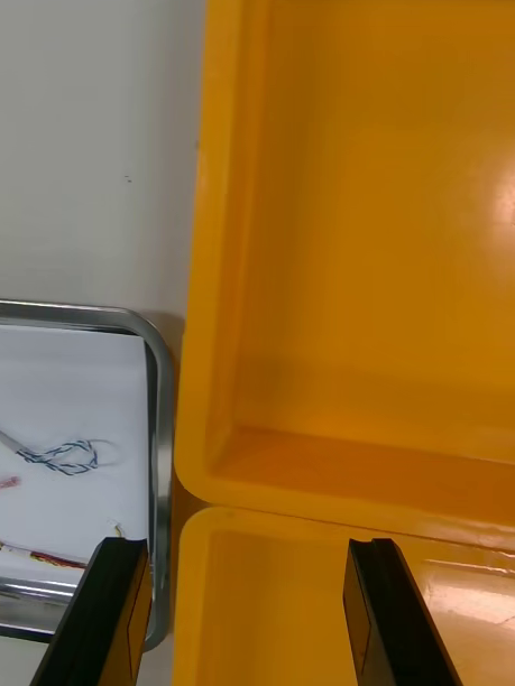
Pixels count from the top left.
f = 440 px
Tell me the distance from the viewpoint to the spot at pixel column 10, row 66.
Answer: 269 millimetres
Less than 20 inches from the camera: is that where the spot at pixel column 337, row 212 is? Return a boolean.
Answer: True
